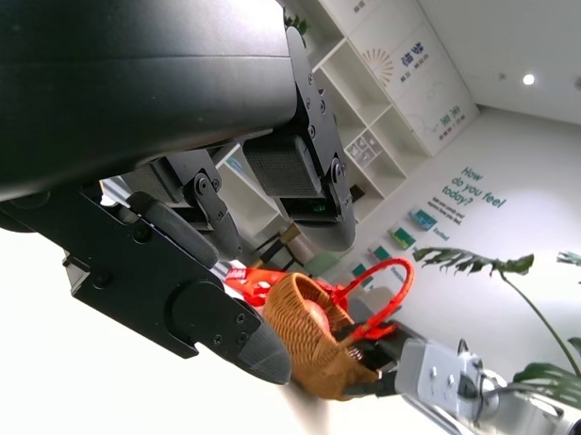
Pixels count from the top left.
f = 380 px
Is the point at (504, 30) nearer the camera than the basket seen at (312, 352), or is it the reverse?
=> the basket seen at (312, 352)
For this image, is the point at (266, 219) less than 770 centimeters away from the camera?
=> yes
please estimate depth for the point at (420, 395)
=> around 32.9 centimeters
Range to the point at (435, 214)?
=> around 357.3 centimeters
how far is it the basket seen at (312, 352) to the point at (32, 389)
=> around 30.6 centimeters
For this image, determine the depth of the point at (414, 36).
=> around 352.3 centimeters
